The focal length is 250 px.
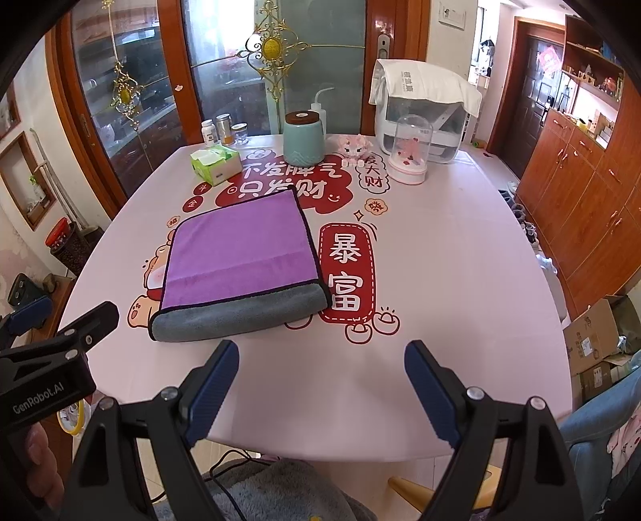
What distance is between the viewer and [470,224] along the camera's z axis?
19.11 inches

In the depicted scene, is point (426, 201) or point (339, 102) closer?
point (426, 201)

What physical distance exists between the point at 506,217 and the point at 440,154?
0.280m

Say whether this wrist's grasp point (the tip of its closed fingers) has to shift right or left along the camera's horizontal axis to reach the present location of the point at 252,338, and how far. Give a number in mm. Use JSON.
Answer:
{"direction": "left", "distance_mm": 103}

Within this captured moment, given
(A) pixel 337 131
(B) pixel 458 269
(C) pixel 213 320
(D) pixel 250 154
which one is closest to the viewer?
(C) pixel 213 320

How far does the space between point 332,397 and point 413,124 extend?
58.0 centimetres

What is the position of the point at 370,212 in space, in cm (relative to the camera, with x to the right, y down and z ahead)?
(10.4, -13.5, 50.1)

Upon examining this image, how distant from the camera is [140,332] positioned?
0.340m

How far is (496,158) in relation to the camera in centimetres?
236.0

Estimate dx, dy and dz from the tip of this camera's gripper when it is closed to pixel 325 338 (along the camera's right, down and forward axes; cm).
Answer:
(0.4, 5.4, 21.5)

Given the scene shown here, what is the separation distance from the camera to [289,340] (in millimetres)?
342

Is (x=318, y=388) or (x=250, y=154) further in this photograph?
(x=250, y=154)

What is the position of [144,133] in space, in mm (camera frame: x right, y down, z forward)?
(-1290, -1037, 1205)

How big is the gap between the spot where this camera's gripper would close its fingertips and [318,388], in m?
0.207

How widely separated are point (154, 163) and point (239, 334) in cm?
180.7

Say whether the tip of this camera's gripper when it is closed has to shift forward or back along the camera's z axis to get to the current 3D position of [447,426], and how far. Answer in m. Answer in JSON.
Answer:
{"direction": "back", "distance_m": 0.060}

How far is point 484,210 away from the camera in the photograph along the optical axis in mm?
521

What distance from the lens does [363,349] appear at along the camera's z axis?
0.333 metres

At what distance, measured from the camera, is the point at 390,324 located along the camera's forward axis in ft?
1.159

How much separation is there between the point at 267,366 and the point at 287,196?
1.199ft

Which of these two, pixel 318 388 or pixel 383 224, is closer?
pixel 318 388

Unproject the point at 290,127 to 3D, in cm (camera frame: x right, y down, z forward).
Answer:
(-7.8, -36.7, 52.5)

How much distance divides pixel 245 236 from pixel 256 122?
1.970ft

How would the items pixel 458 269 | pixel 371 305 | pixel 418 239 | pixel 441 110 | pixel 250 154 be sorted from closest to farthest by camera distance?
pixel 371 305
pixel 458 269
pixel 418 239
pixel 441 110
pixel 250 154

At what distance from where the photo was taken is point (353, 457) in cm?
24.6

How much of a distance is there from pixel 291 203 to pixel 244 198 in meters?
0.124

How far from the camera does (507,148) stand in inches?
85.92
